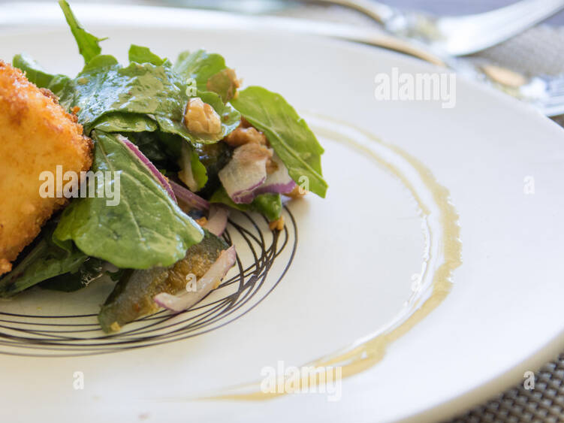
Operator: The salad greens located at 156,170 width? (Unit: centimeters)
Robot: Roughly 8 centimeters.
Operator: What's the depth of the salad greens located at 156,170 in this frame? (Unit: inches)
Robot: Maybe 15 inches.
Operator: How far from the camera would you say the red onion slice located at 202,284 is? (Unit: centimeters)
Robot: About 37 centimeters.
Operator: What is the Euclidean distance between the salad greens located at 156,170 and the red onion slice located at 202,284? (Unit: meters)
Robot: Just about 0.03 meters.
